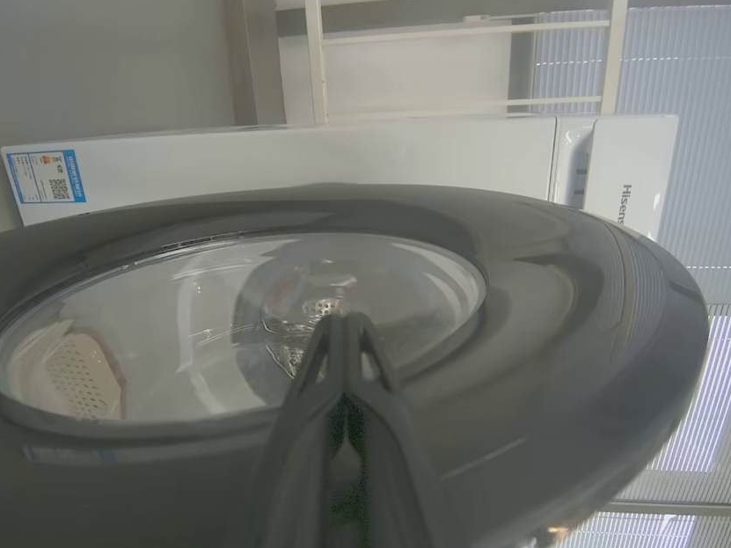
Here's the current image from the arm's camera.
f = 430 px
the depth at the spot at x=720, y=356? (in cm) Relative to the camera, the spot at x=720, y=356 sits at a depth of 125.8cm.
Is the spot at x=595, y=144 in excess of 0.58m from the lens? No
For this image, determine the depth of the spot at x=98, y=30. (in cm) The spot at x=98, y=30 appears at a camera distance of 62.7cm.
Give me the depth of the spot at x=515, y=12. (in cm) In camera coordinates, the spot at x=515, y=12 has a depth of 102.1cm.
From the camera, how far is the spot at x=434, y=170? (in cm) The depth of the spot at x=434, y=170 is 43.5cm.
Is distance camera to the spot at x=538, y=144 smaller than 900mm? Yes
